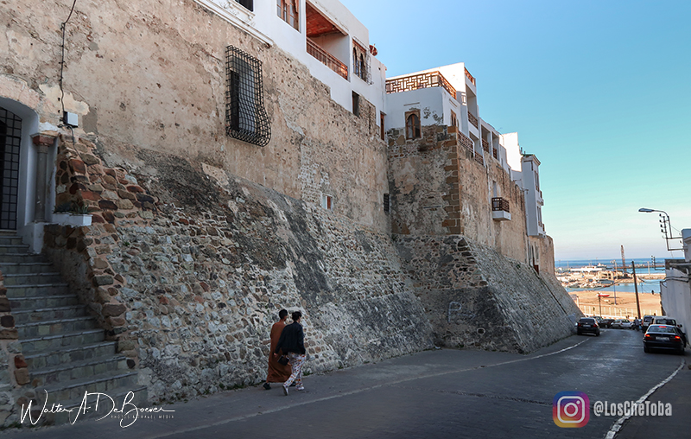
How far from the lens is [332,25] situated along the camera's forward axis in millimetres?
17672

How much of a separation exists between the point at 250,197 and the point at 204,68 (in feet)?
10.7

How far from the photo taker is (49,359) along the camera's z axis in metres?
6.24

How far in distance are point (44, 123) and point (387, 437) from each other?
7.35 metres

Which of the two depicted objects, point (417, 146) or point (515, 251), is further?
point (515, 251)

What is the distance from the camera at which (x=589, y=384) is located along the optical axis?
1005 centimetres

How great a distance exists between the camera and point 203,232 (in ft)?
31.4

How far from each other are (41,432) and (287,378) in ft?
13.1

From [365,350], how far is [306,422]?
20.8 feet

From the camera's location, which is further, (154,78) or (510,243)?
(510,243)

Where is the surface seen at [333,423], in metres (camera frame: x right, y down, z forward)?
(-0.16, 2.71, 6.32)

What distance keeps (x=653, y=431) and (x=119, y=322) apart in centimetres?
767

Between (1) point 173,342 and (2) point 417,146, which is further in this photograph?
(2) point 417,146

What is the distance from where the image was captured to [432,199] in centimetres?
1938

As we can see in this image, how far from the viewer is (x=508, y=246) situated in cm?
2706

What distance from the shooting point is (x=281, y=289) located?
10.6 meters

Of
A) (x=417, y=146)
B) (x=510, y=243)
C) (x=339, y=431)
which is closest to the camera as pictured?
(x=339, y=431)

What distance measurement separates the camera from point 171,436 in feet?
18.1

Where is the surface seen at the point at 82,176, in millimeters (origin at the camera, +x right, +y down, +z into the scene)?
(-4416, -718, 7957)

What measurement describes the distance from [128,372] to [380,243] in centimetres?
1230

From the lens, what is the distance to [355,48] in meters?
19.0

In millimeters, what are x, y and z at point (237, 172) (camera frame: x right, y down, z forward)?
(-2724, -1193, 12008)

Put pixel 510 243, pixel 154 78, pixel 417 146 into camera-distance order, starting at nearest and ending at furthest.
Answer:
1. pixel 154 78
2. pixel 417 146
3. pixel 510 243
